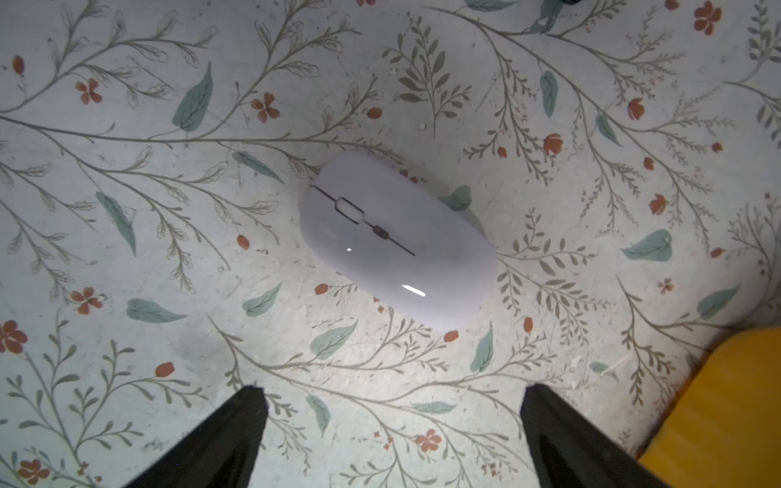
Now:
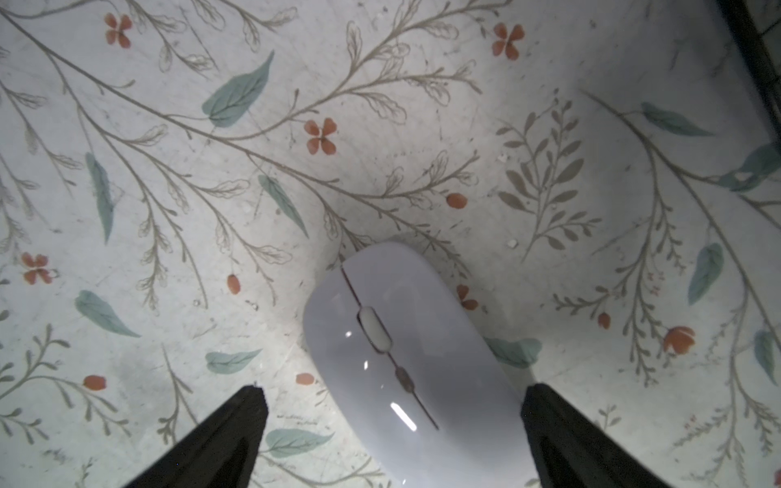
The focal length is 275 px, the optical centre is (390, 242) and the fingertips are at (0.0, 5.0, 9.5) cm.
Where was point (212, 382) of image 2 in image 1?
[255, 324]
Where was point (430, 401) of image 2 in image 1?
[403, 238]
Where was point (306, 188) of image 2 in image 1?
[268, 148]
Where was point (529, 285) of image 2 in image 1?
[445, 150]
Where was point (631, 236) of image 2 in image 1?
[494, 89]
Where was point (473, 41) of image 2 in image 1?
[342, 2]
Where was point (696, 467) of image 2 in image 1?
[600, 224]
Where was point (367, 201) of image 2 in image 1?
[315, 139]
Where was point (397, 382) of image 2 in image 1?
[376, 235]
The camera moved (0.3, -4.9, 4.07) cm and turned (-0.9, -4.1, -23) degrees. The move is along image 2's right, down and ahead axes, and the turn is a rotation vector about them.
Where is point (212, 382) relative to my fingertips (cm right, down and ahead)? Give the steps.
Match in image 1: (255, 324)
Lens distortion: small
Corrected for the turn = (255, 324) rotated by (0.9, 4.1, 23) degrees = (259, 264)
Parallax in y = 264 - 382 = -118 px
Pixels from centre = 264 - 242 = 22 px
Depth = (focal length * move down - pixels from centre * move ahead) / parallax = (275 * (-4.9) - 22 * 4.07) / (-118) = (-1347.5 - 89.54) / (-118) = -1437.04 / (-118) = 12.2 cm
Right of the camera ~ -7.9 cm
Down from the camera ~ 5.8 cm
Offset = (right, down, depth) - fingertips = (-7.9, 5.8, 12.2) - (0.0, 5.0, 9.5) = (-7.9, 0.8, 2.7) cm
Is that point where the fingertips would close? no
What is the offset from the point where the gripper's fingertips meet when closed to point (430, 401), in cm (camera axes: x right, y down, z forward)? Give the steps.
Match in image 1: (403, 238)
Lens distortion: small
Corrected for the turn = (403, 238) rotated by (0.9, 4.1, 23) degrees = (424, 243)
Parallax in y = 243 - 401 = -158 px
Pixels from centre = 243 - 242 = 1 px
Depth = (focal length * move down - pixels from centre * move ahead) / parallax = (275 * (-4.9) - 1 * 4.07) / (-158) = (-1347.5 - 4.07) / (-158) = -1351.57 / (-158) = 8.6 cm
Right of the camera ~ 1.3 cm
Down from the camera ~ 4.6 cm
Offset = (right, down, depth) - fingertips = (1.3, 4.6, 8.6) - (0.0, 5.0, 9.5) = (1.3, -0.4, -0.9) cm
Is that point where the fingertips would close? yes
